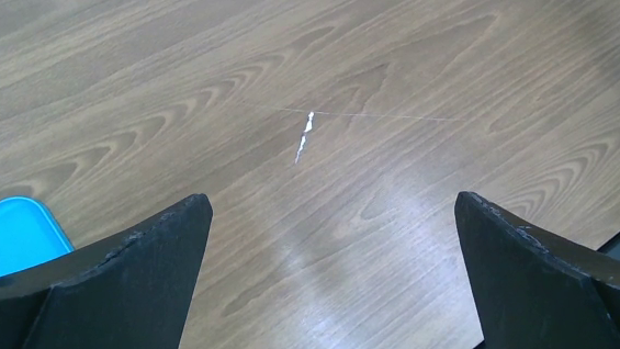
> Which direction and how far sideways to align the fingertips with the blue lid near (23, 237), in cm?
23.5 cm left.
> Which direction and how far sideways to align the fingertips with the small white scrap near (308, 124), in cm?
2.2 cm left.
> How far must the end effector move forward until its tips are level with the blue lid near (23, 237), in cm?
7.4 cm.
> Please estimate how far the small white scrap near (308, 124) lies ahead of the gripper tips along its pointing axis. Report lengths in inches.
7.2 in.
